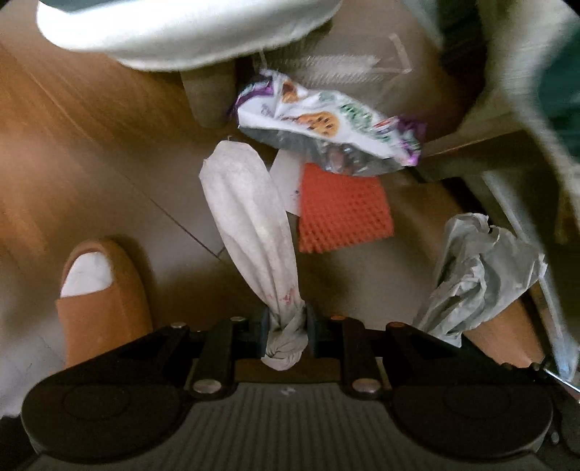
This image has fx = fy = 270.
Q1. Quick one: depth of the wooden floor near (x=73, y=120)?
A1. ~23.1 centimetres

Q2. what is distance between point (x=406, y=313) and the white card near (x=286, y=181)
A2. ~20.3 centimetres

Q3. Could you tell me how far apart the wooden floor near (x=73, y=120) and point (x=255, y=222) really are?
A3. ~30.1 centimetres

Q4. What distance is point (x=215, y=361) from the camera at?
A4. ~6.9 centimetres

Q5. The crinkled snack wrapper near (x=326, y=127) or the white card near (x=286, y=181), farther from camera?
A5. the white card

Q6. Need the closer of point (x=253, y=198) and point (x=423, y=239) to the camera.
A6. point (x=253, y=198)

